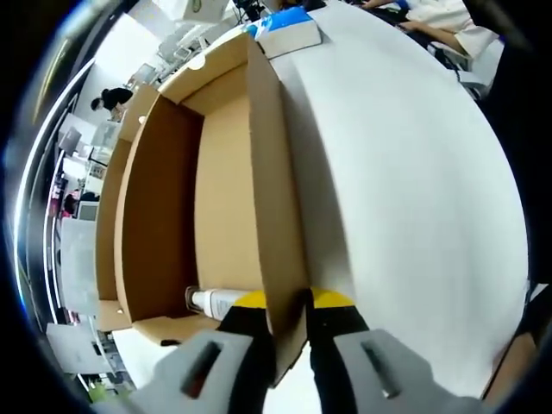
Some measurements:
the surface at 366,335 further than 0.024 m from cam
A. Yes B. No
A
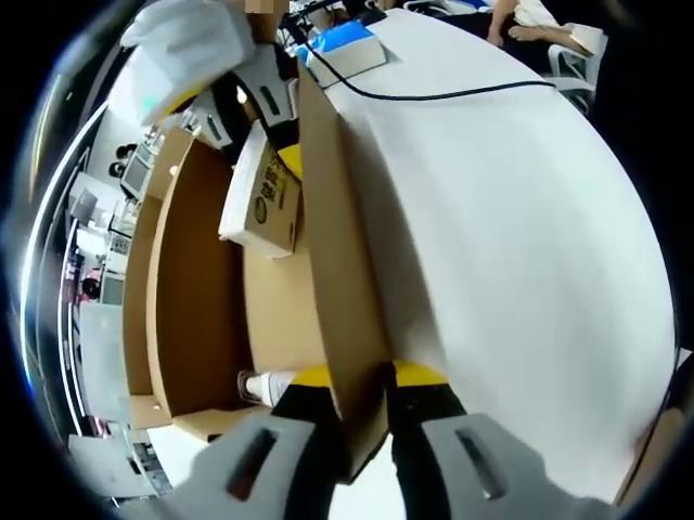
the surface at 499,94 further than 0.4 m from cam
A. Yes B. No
B
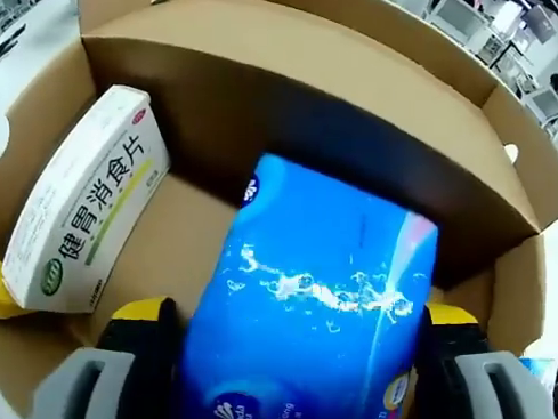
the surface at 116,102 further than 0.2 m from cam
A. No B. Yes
A
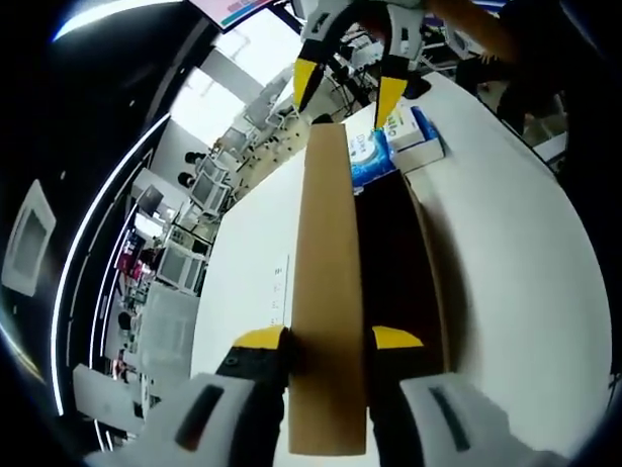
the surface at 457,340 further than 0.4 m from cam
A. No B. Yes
A
